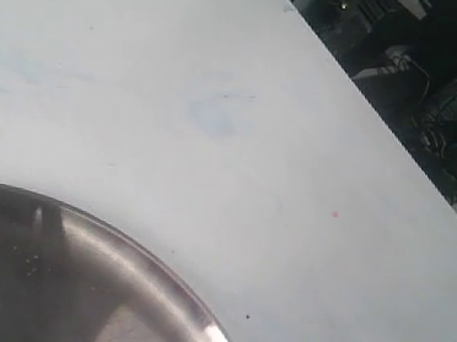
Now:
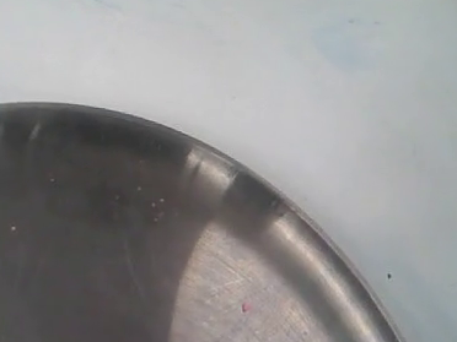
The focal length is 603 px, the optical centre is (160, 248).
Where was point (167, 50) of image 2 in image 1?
[48, 125]
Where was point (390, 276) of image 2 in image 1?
[248, 317]
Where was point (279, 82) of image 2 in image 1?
[153, 150]
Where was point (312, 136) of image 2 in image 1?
[182, 197]
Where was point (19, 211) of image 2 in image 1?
out of view
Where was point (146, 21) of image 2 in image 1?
[30, 100]
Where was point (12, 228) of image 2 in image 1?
out of view
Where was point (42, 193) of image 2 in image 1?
out of view
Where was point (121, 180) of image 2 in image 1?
out of view
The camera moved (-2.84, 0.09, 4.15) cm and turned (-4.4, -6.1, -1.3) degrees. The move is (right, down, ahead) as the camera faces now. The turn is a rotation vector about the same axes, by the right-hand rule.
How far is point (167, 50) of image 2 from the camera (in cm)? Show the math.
In image 1: (48, 125)
Lens distortion: small
Without the rotation = (48, 125) rotated by (4.4, 6.1, 1.3) degrees = (115, 76)
Disparity in x = 115 - 167 = -52 px
Pixels from centre = 115 - 160 = -45 px
Depth = (focal length × move right - pixels from centre × move ahead) / disparity = (603 × (-2.84) - (-45) × 4.15) / (-52) = (-1712.52 - (-186.75)) / (-52) = -1525.77 / (-52) = 29.3 cm
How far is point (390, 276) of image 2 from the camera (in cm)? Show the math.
In image 1: (248, 317)
Lens distortion: small
Without the rotation = (248, 317) rotated by (4.4, 6.1, 1.3) degrees = (313, 274)
Disparity in x = 313 - 390 = -77 px
Pixels from centre = 313 - 160 = 153 px
Depth = (focal length × move right - pixels from centre × move ahead) / disparity = (603 × (-2.84) - 153 × 4.15) / (-77) = (-1712.52 - 634.95) / (-77) = -2347.47 / (-77) = 30.5 cm
